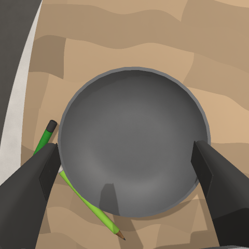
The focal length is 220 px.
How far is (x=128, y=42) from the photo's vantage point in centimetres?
21.3

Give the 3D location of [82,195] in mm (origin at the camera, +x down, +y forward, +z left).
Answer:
(68, 203, 41)

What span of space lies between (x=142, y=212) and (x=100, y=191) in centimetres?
4.7

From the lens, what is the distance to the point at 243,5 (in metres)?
0.196

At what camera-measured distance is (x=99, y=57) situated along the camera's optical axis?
217 mm

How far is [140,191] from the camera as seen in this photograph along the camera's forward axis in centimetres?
21.6

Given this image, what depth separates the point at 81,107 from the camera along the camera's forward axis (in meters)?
0.206

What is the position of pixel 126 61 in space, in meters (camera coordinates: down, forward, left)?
(-0.063, 0.215, -0.002)

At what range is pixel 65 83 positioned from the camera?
0.223 m

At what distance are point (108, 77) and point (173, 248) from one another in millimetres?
206

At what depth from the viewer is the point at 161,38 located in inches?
8.25

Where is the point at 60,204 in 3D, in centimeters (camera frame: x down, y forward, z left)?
(9.4, 23.7, 7.4)

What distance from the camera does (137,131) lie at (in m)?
0.217

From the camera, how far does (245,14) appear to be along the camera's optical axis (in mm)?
197
